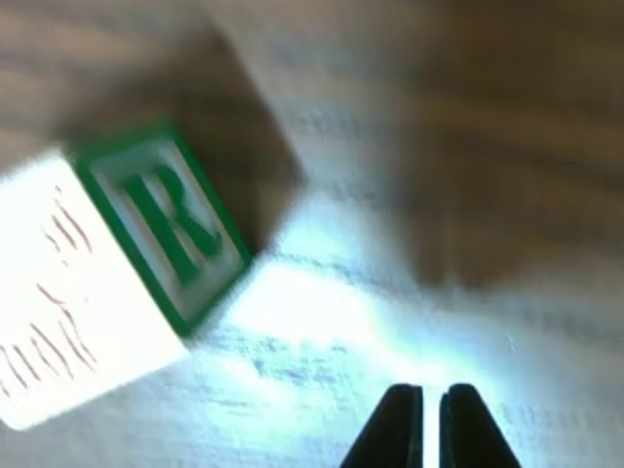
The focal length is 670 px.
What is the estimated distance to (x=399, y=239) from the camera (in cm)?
11.1

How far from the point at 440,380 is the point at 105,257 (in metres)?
0.061

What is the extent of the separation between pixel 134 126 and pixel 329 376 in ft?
0.179

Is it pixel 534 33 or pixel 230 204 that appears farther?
pixel 230 204

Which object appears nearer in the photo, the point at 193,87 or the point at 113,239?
the point at 113,239

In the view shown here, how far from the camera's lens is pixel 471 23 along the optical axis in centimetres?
9.7

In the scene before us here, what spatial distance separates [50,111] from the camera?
0.390ft

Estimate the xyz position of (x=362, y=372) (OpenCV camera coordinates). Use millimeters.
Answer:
(9, 24, 121)

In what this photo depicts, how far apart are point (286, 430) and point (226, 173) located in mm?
49

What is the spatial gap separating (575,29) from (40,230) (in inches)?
3.09

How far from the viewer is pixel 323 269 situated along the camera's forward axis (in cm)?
11.6

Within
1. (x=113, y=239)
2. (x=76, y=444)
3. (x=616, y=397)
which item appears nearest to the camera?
(x=113, y=239)

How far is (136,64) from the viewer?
0.368 ft

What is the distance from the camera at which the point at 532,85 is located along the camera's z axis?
0.097m

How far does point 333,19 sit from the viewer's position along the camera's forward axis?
102 millimetres

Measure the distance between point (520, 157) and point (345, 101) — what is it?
0.029m

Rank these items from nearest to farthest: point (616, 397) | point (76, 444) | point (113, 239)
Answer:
1. point (113, 239)
2. point (616, 397)
3. point (76, 444)

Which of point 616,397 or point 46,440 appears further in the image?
point 46,440

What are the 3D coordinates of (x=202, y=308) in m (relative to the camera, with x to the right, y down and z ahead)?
(-0.015, 0.010, 0.098)

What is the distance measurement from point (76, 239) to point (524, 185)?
64 millimetres

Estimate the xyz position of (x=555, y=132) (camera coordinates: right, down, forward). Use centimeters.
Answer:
(3.8, -1.6, 9.9)

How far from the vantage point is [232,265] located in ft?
0.365

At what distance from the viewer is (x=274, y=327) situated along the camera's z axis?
0.401 feet
